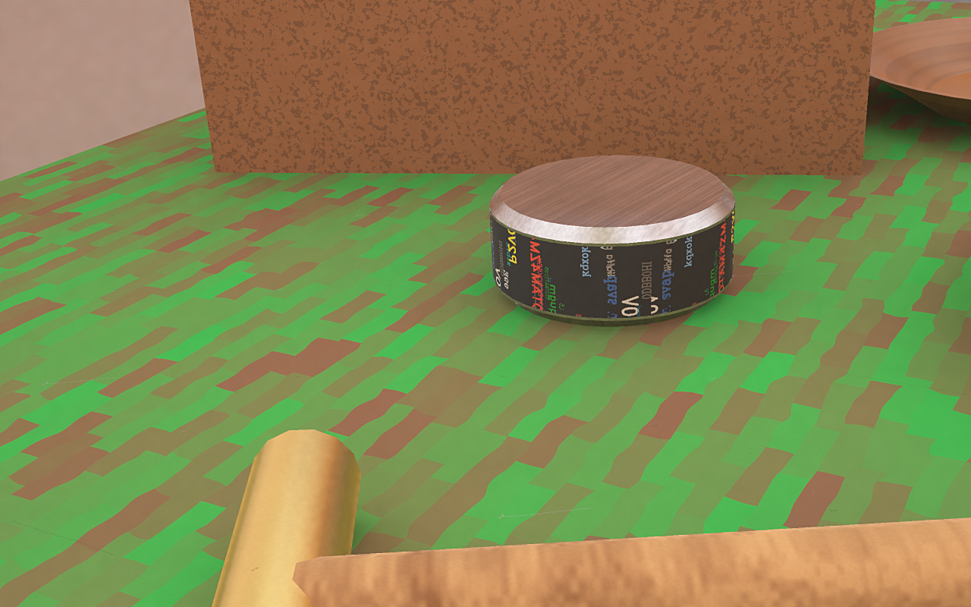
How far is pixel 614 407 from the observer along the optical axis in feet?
1.123

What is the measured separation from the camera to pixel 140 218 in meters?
0.517

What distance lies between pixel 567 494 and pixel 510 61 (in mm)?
271

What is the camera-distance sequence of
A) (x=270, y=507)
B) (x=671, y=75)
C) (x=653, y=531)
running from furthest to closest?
(x=671, y=75), (x=653, y=531), (x=270, y=507)

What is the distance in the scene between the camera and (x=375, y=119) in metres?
0.547

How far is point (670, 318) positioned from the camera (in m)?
0.393

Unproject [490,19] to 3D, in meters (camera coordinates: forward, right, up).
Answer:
(0.518, 0.002, 0.124)

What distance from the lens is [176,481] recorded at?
318 millimetres

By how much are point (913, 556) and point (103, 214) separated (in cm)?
39.6

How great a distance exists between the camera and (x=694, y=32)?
50.5 cm

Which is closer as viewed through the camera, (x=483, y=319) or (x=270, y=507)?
(x=270, y=507)

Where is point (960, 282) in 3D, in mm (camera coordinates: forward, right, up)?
(409, 164, 7)

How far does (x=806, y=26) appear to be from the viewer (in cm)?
49.6

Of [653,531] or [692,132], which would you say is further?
[692,132]

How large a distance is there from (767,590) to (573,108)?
0.330 meters

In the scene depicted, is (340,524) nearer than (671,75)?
Yes

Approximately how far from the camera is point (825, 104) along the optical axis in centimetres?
50.8

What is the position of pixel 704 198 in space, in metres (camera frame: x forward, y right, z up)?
(0.397, 0.073, 0.035)

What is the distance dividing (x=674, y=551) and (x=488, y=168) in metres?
0.332

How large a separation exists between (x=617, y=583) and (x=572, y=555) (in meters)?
0.011

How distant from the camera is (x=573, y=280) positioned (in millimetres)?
384

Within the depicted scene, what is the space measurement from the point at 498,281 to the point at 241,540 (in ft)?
0.598

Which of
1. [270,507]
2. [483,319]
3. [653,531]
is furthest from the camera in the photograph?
[483,319]
